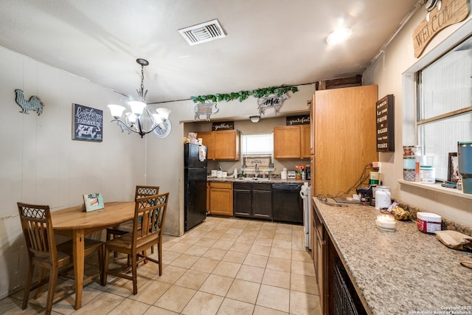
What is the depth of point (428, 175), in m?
1.277
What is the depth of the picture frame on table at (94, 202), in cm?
226.7
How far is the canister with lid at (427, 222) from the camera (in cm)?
111.2
